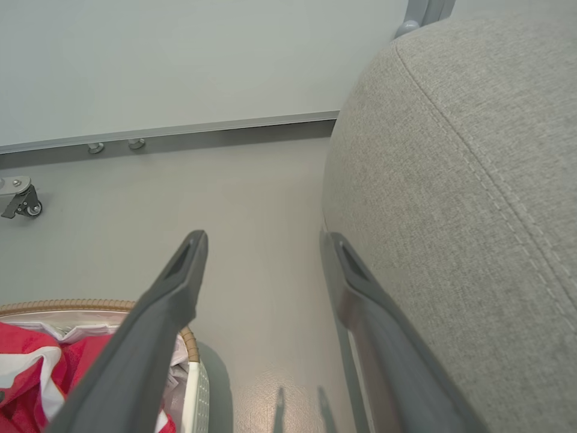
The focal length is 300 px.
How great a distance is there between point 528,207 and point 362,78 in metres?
0.193

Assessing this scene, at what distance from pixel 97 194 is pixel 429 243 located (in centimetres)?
64.3

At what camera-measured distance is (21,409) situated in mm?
252

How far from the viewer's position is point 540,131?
162 millimetres

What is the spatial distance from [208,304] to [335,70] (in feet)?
1.540

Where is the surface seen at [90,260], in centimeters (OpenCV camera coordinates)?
(-35.8, 8.1, 49.5)

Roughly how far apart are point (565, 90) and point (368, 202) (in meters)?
0.126

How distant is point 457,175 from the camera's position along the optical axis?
0.574 ft

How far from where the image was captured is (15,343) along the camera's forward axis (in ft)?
0.920

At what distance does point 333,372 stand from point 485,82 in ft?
1.184

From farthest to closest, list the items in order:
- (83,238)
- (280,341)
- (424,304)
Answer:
(83,238)
(280,341)
(424,304)

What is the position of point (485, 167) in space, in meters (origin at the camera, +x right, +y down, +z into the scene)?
(0.104, -0.026, 0.167)

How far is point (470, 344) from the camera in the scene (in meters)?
0.147

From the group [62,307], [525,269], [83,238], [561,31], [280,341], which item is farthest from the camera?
[83,238]

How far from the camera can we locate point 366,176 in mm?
243

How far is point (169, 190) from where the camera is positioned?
1.945 ft

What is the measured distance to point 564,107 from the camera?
0.164m

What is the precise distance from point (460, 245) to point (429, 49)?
0.162 meters

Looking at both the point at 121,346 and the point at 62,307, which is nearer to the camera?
the point at 121,346

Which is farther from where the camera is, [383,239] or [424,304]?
[383,239]

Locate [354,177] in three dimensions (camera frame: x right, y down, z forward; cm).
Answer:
(5.6, -3.3, 26.1)

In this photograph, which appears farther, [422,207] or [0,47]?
[0,47]

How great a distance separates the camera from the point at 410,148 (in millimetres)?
206
